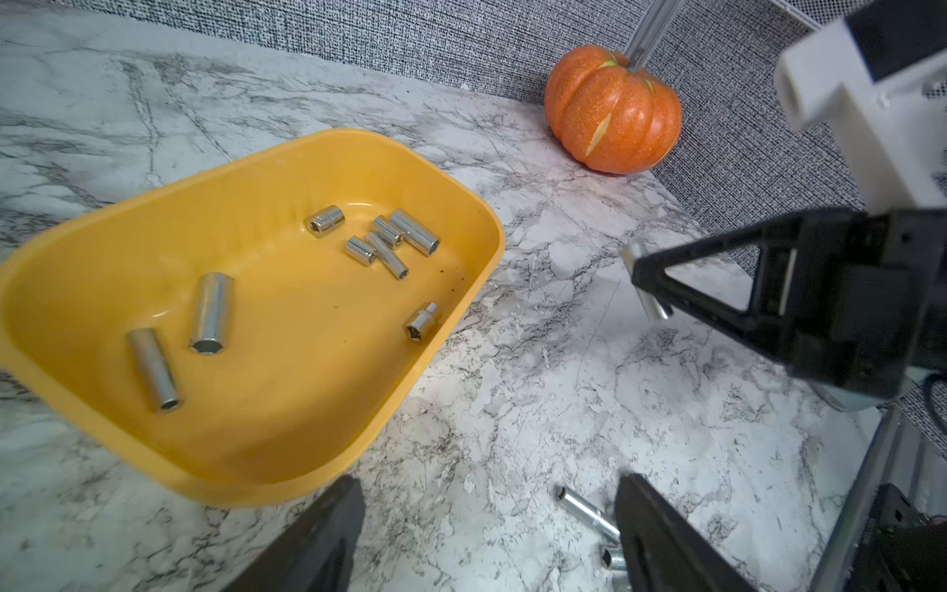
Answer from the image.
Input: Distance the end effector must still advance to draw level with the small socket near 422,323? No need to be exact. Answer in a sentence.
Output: Moving straight along its axis, the tool tip reaches the level of the small socket near 422,323 after 6in.
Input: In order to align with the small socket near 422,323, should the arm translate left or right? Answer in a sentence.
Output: To grasp the small socket near 422,323, the jaws have to slide left.
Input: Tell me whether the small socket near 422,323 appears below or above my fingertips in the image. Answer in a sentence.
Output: The small socket near 422,323 appears above the fingertips in the image.
